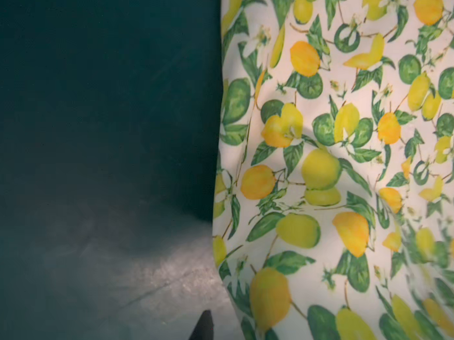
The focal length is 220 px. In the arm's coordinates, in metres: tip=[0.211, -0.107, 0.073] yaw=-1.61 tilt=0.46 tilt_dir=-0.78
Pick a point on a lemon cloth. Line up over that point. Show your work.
Lemon cloth: pixel (364, 144)
Spot straight below the gripper: (241, 300)
Error right in the image ≈ 0.118 m
Error up in the image ≈ 0.062 m
Image right, in the arm's axes = (cos(yaw), sin(yaw)) = (cos(-1.61), sin(-1.61)) = (-0.039, -0.999)
Image up, in the arm's axes = (-sin(yaw), cos(yaw)) = (0.999, -0.039)
Move = error right × image right + error up × image up = 0.118 × (-0.039, -0.999) + 0.062 × (0.999, -0.039) = (0.057, -0.120) m
Goal = tip + move = (0.211, -0.107) + (0.057, -0.120) = (0.268, -0.227) m
Length of the move = √(0.057² + (-0.120)²) = 0.133 m
Lined up already (within 0.02 m)? 0.133 ≥ 0.02, so no
